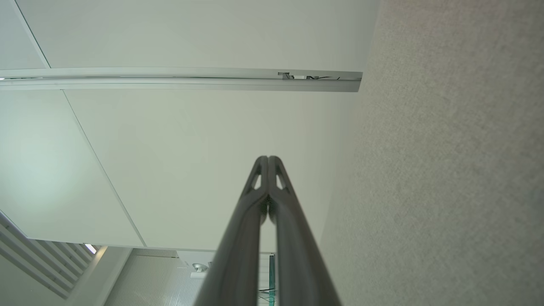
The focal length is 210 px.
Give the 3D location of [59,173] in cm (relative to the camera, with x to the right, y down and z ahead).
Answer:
(-97.0, 11.2, 91.0)

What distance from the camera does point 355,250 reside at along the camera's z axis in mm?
349

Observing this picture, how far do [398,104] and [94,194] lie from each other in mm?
1280

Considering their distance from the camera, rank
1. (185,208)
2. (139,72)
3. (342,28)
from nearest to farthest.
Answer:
1. (342,28)
2. (139,72)
3. (185,208)

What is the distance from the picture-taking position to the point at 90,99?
2.354 feet

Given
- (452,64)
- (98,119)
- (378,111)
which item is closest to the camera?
(452,64)

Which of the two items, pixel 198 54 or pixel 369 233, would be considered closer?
pixel 369 233

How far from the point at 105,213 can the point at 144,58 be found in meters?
0.886

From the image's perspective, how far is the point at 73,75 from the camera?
67.2 cm

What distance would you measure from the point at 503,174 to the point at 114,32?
85.2cm

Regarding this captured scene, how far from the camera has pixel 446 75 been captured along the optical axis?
0.563 ft

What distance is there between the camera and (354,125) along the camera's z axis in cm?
38.4

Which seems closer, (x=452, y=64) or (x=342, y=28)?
(x=452, y=64)

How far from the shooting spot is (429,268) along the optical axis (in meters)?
0.182

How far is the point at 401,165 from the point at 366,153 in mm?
95

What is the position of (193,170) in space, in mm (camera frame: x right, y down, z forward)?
(-335, 89, 894)

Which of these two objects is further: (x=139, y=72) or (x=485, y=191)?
(x=139, y=72)

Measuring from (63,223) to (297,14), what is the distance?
5.176ft

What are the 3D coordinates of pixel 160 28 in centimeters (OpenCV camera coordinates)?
(-31.9, -34.9, 59.0)

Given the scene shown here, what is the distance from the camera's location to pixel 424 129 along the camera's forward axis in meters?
0.195

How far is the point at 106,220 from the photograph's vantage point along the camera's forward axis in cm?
110.0

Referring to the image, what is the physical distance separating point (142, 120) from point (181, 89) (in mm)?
208

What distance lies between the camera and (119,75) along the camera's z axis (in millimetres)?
675
